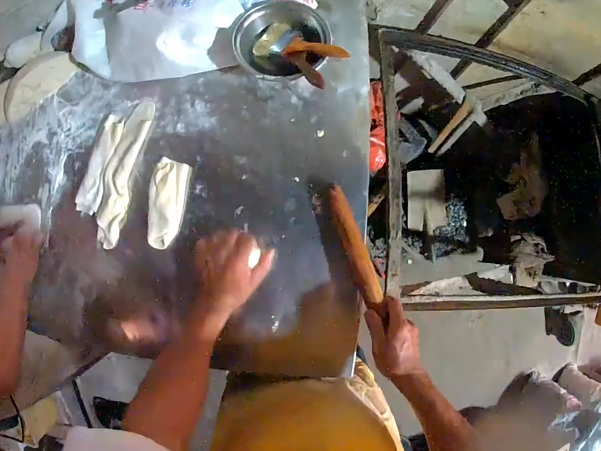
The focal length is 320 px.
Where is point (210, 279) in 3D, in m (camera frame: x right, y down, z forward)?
(-0.135, 0.080, 0.457)

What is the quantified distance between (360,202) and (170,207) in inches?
12.67

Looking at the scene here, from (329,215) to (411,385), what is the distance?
0.980 ft

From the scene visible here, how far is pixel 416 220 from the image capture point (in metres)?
1.110

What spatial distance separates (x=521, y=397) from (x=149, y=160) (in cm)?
173.9

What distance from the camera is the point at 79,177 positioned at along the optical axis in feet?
1.755

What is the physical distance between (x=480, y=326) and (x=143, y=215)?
1403 millimetres

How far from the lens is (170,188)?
0.510m

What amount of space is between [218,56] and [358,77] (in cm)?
27.0

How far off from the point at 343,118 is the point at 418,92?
701mm

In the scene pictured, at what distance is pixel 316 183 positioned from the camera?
53.3cm

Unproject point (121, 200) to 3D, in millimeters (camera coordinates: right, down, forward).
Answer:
(-324, -52, 512)

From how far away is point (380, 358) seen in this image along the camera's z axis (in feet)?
1.427

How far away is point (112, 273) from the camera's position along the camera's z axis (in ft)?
1.696

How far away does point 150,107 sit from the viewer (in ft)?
1.741

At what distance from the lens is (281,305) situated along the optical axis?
52.3 cm

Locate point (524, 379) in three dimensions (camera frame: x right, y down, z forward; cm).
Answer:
(110.5, 71.0, 112.3)

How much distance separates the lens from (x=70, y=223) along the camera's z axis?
1.732 feet
